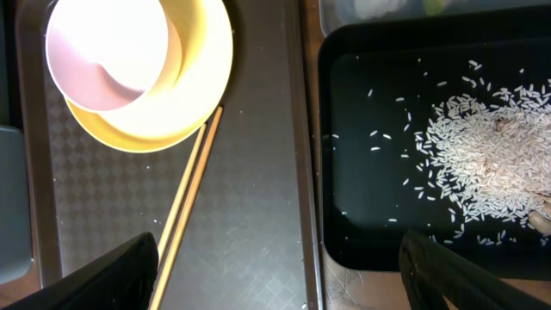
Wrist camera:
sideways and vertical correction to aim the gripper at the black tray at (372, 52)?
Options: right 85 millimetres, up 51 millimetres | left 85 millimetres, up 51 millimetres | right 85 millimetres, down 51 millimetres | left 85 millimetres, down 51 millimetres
right 85 millimetres, up 51 millimetres
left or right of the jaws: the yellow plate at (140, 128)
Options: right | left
left
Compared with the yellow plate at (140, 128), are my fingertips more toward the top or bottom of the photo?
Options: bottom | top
bottom
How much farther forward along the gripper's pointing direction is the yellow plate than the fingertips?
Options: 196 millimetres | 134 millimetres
196 millimetres
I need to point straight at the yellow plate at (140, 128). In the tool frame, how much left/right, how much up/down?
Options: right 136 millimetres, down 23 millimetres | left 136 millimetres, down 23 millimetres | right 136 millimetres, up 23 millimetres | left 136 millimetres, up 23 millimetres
left 136 millimetres, down 23 millimetres
